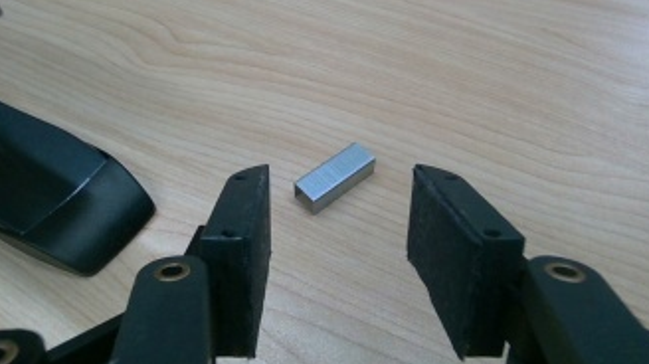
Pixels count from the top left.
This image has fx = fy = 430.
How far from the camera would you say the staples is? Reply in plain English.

I'd estimate 17.7cm.

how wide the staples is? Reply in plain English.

Around 1.5cm across.

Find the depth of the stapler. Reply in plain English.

About 17.5cm from the camera.

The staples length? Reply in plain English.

3.6cm, roughly.

